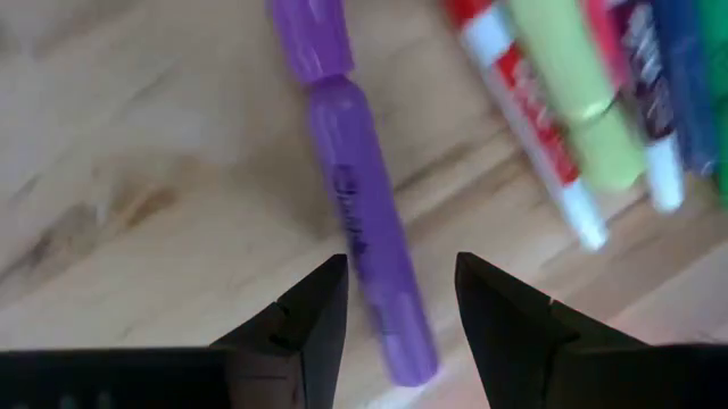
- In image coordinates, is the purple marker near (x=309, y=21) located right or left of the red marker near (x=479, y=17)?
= left
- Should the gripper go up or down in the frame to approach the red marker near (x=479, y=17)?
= up
